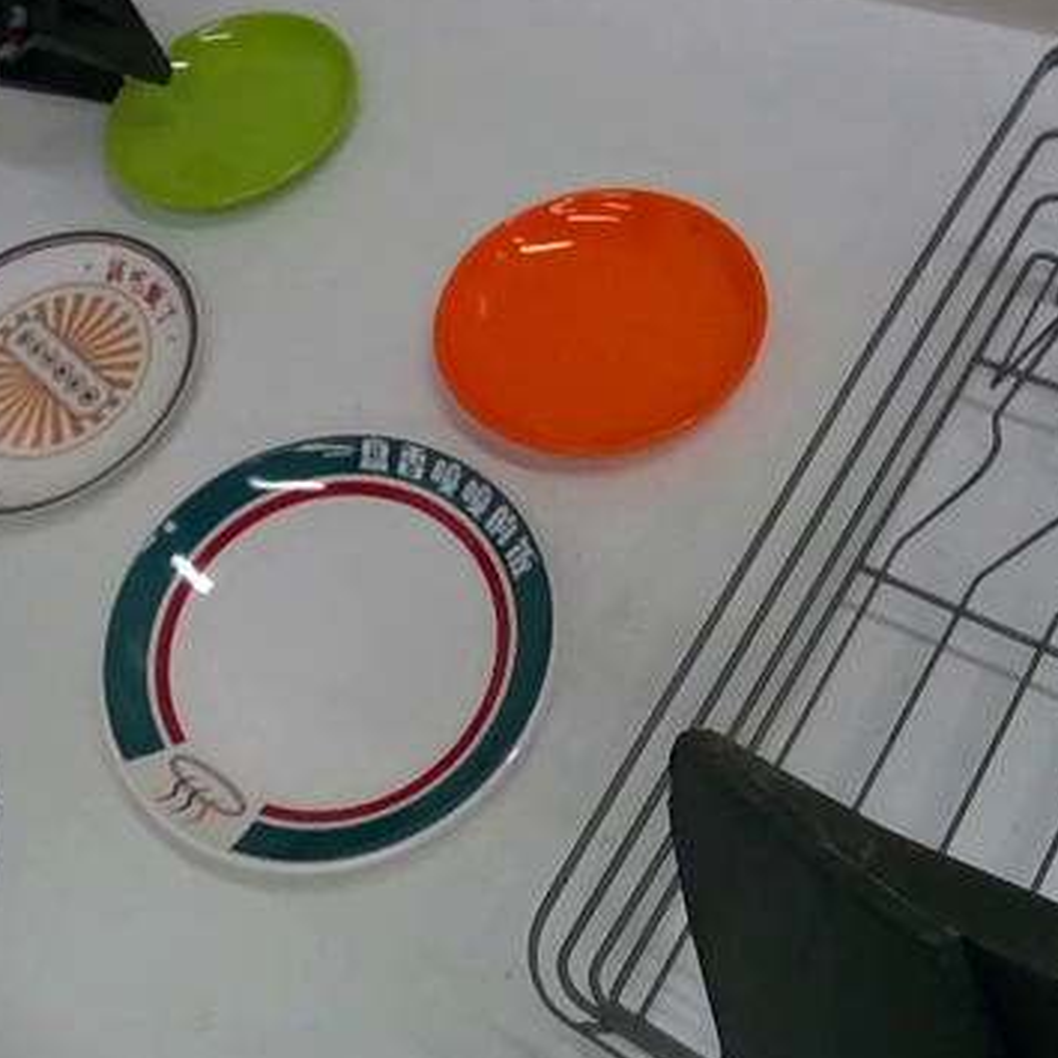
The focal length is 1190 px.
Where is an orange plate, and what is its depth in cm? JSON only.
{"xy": [605, 318], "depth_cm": 55.3}
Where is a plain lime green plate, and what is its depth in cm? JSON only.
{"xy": [252, 109], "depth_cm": 67.7}
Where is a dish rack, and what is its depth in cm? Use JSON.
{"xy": [1014, 617], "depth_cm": 45.2}
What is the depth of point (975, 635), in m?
0.453
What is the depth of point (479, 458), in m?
0.541
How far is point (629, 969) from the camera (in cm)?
42.9
